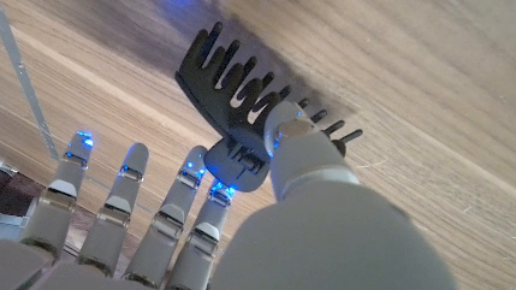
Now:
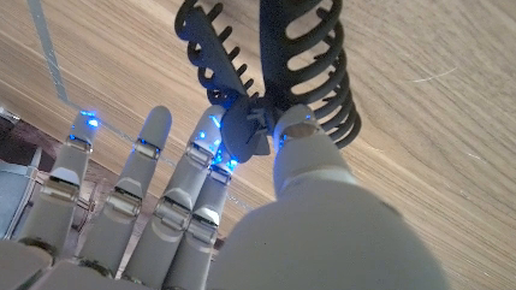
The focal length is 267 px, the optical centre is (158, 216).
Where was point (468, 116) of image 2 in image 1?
[407, 196]
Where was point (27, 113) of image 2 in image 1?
[23, 168]
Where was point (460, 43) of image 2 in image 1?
[383, 143]
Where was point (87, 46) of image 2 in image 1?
[74, 121]
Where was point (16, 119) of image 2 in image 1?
[13, 172]
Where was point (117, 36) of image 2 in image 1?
[99, 116]
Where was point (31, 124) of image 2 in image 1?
[28, 176]
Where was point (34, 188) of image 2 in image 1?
hidden
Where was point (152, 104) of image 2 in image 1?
hidden
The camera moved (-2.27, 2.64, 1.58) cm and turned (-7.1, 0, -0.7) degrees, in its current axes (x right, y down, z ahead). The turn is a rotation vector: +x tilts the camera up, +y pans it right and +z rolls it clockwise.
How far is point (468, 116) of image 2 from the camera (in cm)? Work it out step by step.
Same point in image 1: (407, 196)
Lens distortion: small, but non-square pixels can throw off triangulation
Estimated depth ≈ 17.8 cm
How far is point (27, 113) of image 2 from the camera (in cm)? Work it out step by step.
Same point in image 1: (23, 168)
Lens distortion: small, but non-square pixels can throw off triangulation
Estimated depth ≈ 61.4 cm
